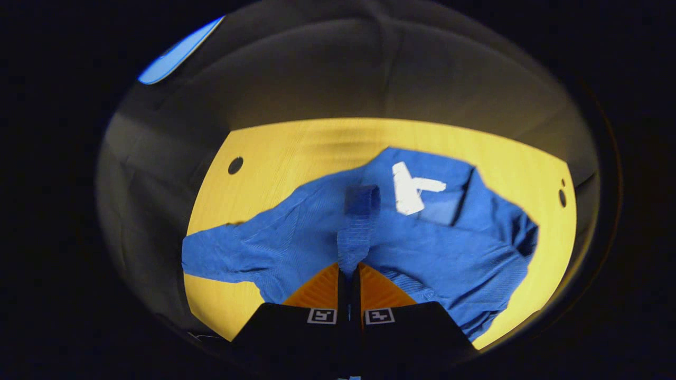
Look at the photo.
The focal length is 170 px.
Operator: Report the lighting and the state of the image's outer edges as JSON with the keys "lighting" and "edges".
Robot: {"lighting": "bright on the tabletop, dim around it", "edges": "black, with a rounded fisheye border"}
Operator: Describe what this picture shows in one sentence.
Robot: A wide-angle view from a gripper shows a blue garment with a white patch on it spread over a yellow surface, with the gripper's black and orange fingers at the bottom.
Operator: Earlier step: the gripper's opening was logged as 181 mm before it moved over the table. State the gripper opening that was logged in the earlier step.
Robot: The gripper opening was logged as 181 mm.
Operator: How far is the blue shirt at pixel x=433, y=248 from where the picture was taken (centimeters)? Just the number.
Robot: 19.2
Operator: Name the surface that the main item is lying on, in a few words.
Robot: A yellow, wood-like tabletop
